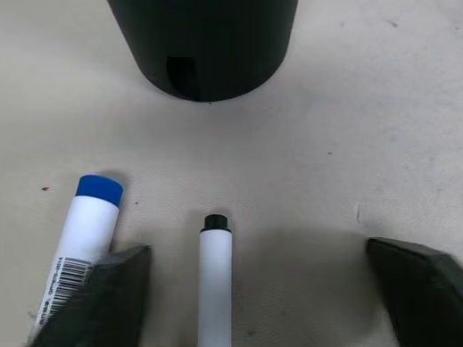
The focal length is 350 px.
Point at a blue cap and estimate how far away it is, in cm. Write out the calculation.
Position in the image: (96, 186)
Edge pixels: (78, 183), (121, 194)
Size in the image = √((121 - 78)² + (194 - 183)²) = 44 px
Physical size ≈ 1.3 cm
Depth = focal length × physical size / size in the image = 350 × 1.3 / 44 = 10.3 cm
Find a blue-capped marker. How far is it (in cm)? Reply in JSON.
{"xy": [85, 243], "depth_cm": 9.9}
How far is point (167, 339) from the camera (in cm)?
10.0
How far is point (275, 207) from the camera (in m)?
0.116
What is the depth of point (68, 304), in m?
0.066
